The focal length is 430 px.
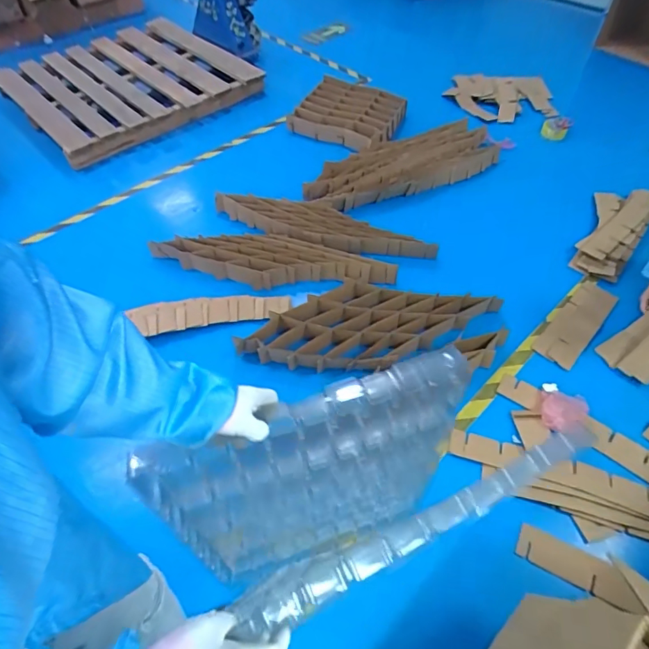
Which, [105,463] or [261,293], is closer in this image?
[105,463]

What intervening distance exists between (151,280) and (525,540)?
148.7cm

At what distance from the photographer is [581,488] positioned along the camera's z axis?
107.6 cm

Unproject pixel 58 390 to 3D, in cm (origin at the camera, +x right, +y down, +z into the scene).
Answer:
(-20.6, 5.1, 33.4)

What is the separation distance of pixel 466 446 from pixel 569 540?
305mm

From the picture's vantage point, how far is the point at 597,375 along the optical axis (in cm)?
129.8

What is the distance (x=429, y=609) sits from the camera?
102.8 cm

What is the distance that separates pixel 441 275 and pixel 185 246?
0.997 m

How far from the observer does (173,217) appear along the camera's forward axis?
1.853 meters

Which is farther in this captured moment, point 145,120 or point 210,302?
point 145,120

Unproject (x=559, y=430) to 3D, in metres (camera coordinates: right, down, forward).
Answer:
(0.635, 0.286, 1.168)

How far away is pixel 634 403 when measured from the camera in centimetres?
123.3

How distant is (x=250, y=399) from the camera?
1.718ft

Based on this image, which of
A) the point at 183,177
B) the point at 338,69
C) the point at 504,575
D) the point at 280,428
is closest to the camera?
the point at 280,428

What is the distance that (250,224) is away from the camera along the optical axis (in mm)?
1724

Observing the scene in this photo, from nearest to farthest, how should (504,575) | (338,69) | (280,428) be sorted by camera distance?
(280,428) → (504,575) → (338,69)

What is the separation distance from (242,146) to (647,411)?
198.3 cm

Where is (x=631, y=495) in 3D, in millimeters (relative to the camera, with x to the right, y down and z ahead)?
(758, 423, 1068)

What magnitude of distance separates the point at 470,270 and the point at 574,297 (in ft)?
1.292

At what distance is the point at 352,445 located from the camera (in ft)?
2.171

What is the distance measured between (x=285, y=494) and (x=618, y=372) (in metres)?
1.144

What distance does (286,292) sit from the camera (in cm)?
154.3
